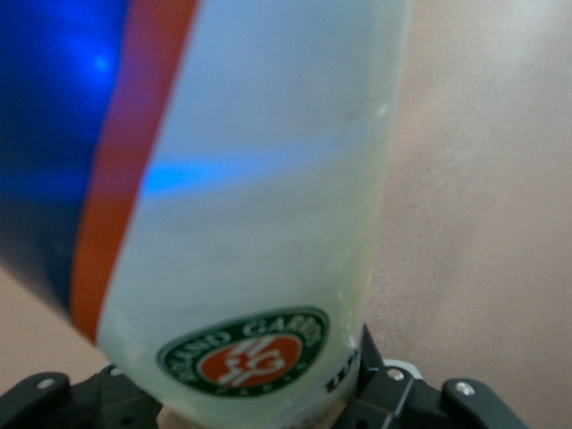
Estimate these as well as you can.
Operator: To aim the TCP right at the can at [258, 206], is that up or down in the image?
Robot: Go up.
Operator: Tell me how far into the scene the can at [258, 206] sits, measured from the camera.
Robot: Roughly 2.3 inches.
